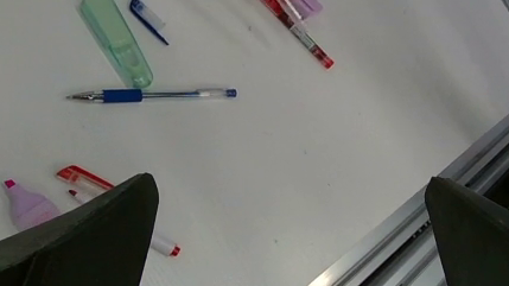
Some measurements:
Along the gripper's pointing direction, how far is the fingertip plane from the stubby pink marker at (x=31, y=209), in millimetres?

68mm

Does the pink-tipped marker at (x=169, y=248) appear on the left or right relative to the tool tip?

left

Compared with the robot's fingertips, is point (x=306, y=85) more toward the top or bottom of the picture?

top

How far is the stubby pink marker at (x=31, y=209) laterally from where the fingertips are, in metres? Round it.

0.17m to the left

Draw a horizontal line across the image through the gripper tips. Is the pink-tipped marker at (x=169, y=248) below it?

yes

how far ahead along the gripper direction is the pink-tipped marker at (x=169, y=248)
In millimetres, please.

67mm

